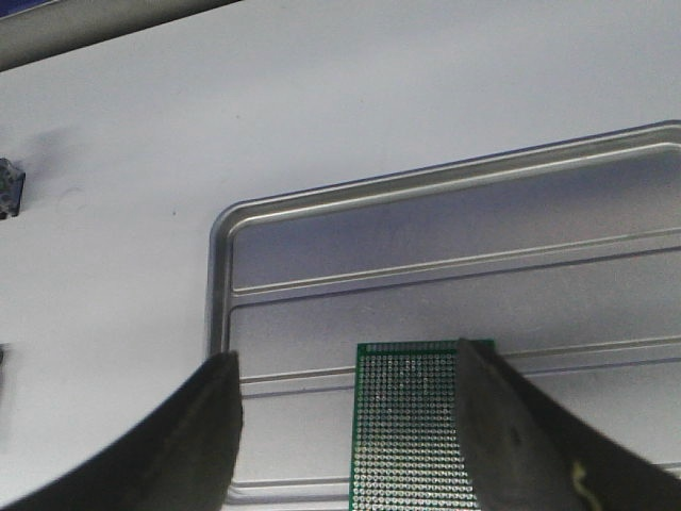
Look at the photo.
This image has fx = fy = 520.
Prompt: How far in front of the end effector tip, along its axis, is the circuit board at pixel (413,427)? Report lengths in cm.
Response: 7.5

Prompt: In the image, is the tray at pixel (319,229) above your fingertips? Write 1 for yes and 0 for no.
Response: 1

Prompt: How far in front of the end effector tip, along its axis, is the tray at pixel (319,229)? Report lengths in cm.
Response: 15.0

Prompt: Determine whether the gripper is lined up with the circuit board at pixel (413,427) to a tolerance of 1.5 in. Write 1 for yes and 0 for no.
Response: 0

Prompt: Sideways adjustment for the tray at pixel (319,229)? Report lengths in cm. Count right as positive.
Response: -1.1

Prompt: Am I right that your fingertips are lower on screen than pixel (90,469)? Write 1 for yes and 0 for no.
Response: 0

